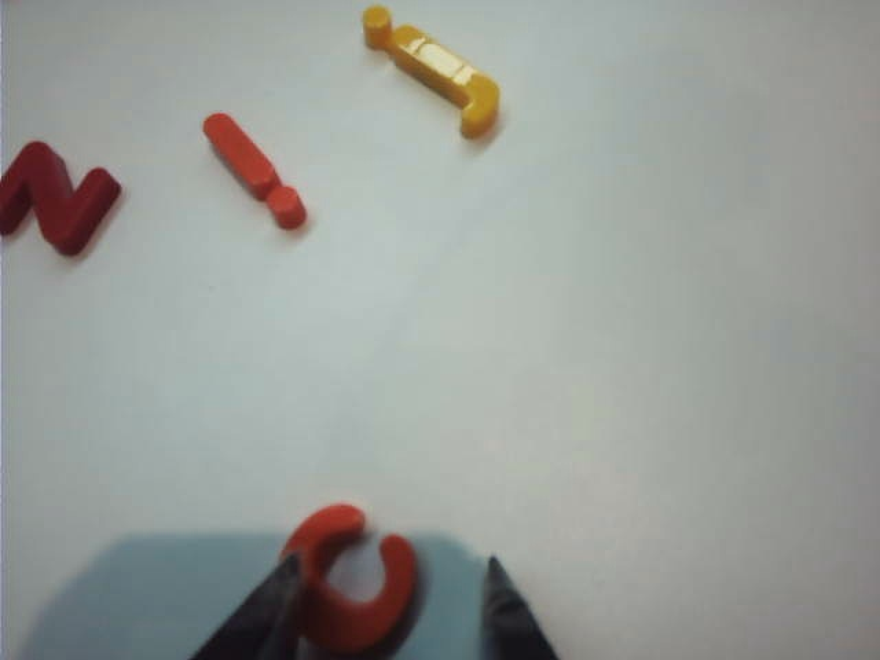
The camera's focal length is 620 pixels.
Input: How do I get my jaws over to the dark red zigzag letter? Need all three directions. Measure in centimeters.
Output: Left by 8.1cm; up by 4.2cm; forward by 6.9cm
